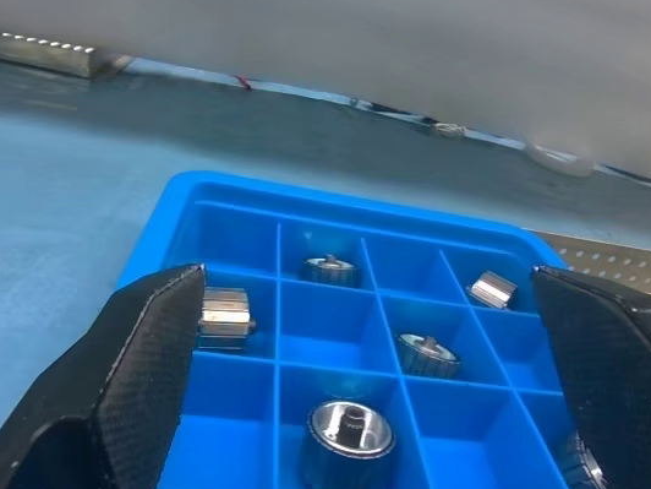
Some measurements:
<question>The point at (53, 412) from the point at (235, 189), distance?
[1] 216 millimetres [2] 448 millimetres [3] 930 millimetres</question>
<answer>[1]</answer>
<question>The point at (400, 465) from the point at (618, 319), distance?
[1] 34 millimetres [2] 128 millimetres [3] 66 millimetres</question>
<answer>[2]</answer>
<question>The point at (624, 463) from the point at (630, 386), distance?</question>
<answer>12 millimetres</answer>
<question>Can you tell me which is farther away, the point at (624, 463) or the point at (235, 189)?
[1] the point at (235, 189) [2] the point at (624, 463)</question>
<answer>[1]</answer>
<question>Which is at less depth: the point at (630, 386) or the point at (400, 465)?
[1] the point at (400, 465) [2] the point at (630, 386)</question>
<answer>[2]</answer>
